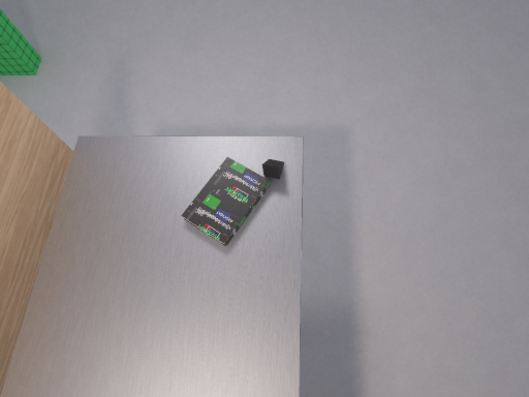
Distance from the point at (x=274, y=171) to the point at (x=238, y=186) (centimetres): 9.5
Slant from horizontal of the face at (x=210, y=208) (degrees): 0
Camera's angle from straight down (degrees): 24
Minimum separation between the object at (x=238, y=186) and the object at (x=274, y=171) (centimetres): 1.2
